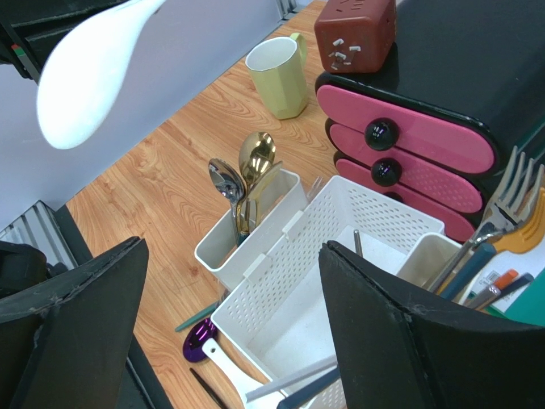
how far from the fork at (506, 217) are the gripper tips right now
approximately 197 millimetres
